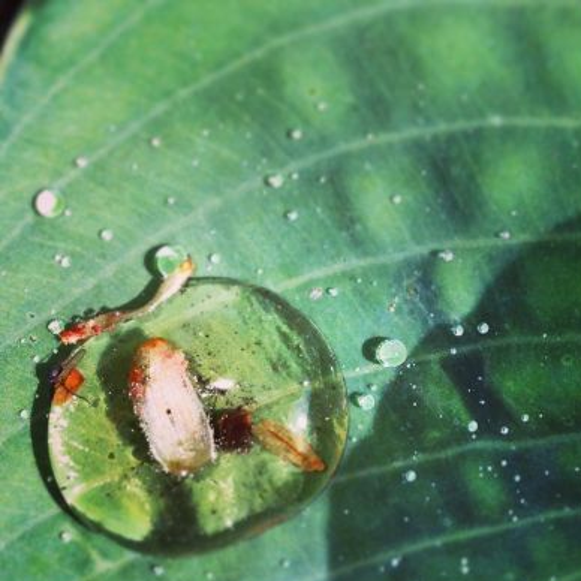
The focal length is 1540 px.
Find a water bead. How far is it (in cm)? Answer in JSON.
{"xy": [228, 479], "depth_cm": 7.3}
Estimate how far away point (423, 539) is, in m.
0.073
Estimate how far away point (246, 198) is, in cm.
7.5
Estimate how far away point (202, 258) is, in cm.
7.5
